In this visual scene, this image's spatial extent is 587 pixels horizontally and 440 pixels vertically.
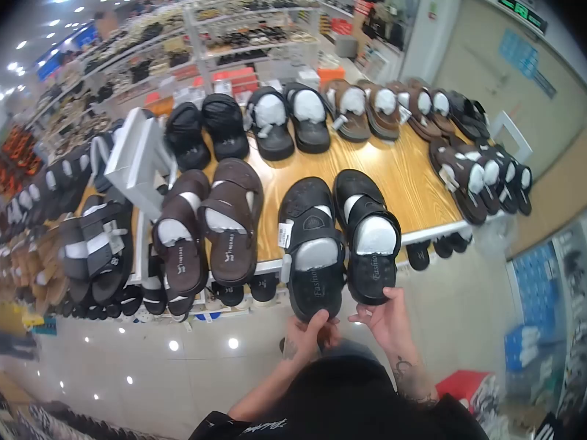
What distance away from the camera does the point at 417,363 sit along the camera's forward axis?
11.84 inches

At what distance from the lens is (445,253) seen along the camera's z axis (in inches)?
30.46

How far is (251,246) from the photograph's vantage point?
0.39 m

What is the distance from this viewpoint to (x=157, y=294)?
0.64 m

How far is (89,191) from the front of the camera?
429 millimetres

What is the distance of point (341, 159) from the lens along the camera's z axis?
1.692 feet

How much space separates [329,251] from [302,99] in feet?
1.22

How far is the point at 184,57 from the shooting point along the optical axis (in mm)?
1460

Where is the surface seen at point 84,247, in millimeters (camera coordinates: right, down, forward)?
(-426, 49, 313)

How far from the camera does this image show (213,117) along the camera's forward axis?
0.53 metres

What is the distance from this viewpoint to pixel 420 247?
789 millimetres

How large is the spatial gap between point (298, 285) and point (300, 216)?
0.12 metres

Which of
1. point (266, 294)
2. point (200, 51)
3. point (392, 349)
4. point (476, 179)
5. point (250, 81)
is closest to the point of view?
point (392, 349)

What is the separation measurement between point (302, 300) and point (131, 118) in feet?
1.65

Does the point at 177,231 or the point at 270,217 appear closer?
the point at 177,231

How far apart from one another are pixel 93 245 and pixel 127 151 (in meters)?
0.20

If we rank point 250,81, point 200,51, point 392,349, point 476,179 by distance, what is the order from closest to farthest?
1. point 392,349
2. point 476,179
3. point 200,51
4. point 250,81

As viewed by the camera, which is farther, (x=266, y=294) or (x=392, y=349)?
(x=266, y=294)

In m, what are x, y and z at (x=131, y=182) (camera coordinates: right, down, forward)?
(-0.293, -0.073, 0.331)

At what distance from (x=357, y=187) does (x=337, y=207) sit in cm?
6.1

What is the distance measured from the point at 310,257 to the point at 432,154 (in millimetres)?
452

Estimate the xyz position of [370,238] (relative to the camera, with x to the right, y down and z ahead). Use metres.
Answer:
(0.124, 0.029, 0.348)

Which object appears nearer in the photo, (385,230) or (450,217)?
(385,230)
